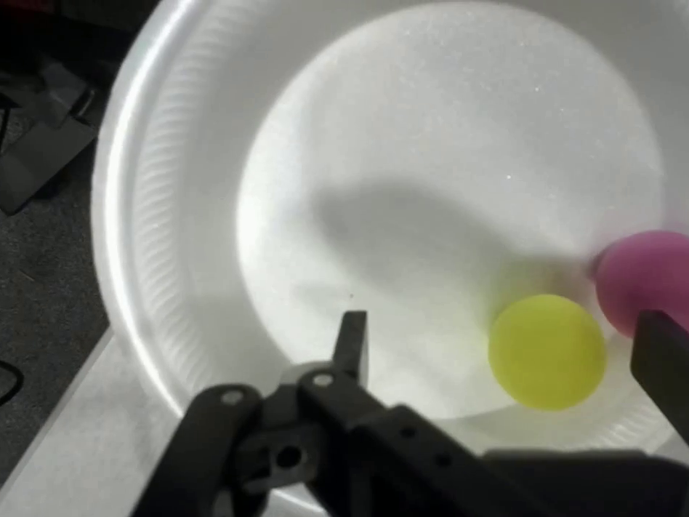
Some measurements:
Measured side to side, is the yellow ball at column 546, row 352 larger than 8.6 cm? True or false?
False

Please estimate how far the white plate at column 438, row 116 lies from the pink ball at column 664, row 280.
Roughly 9.2 cm

